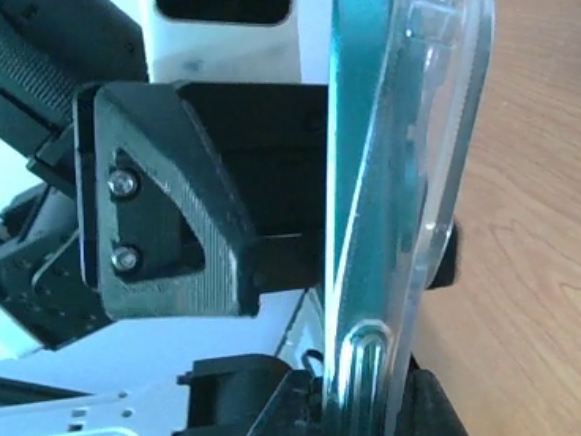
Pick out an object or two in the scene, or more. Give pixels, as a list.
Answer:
- clear case [444, 92]

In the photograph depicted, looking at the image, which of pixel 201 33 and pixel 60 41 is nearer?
pixel 201 33

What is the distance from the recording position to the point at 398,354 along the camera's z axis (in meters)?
0.08

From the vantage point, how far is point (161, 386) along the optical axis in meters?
0.41

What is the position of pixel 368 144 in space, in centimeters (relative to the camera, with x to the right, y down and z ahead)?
(0.9, -0.9, 7.1)

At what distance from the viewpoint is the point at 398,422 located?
7.7cm

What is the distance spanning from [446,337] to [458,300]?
27mm

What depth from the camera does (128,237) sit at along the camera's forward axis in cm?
17.6

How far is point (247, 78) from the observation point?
0.655 feet

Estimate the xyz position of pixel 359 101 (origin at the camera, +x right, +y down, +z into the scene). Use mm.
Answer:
(8, -13, 70)

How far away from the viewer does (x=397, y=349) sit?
76 millimetres

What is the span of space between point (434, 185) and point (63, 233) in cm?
23.2

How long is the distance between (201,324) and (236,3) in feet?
1.93

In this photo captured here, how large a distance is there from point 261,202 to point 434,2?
0.13 metres

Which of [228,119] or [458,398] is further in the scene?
[458,398]

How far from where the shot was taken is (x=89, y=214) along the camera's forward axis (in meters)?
0.19

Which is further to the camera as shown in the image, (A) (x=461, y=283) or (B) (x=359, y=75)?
(A) (x=461, y=283)

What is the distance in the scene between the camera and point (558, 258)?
346mm
